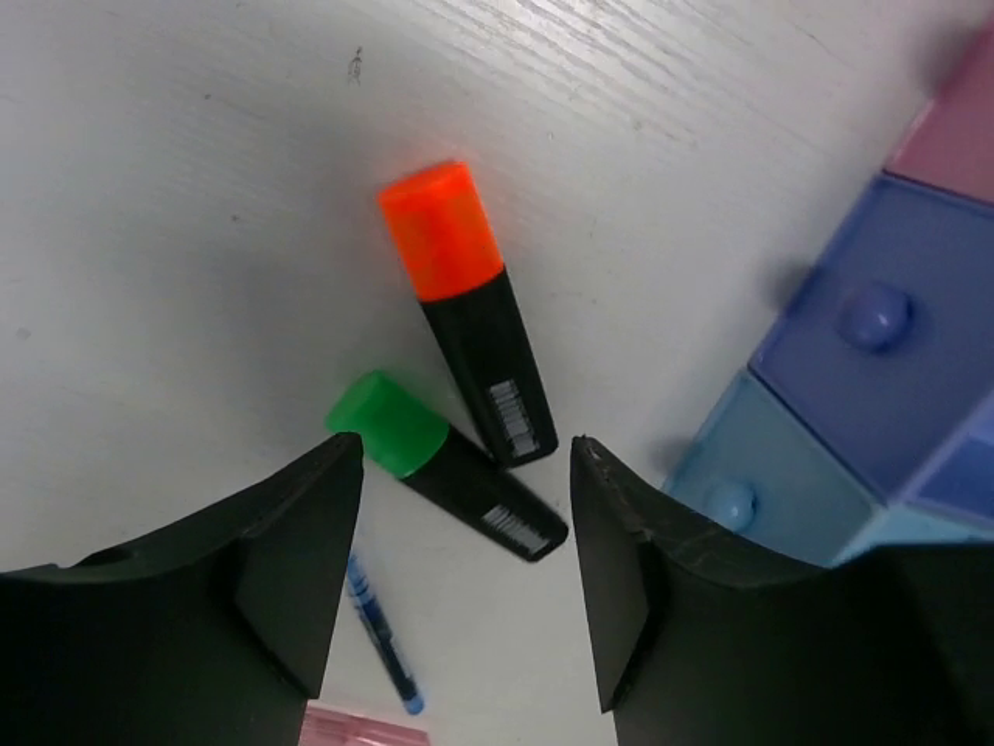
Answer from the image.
the blue pen @ (361,594) distance (gripper tips) ... 13cm
gripper lateral delta to the green-capped highlighter @ (406,435) ... Left: 2cm
the orange-capped highlighter @ (437,218) separation from fingertips ... 6cm
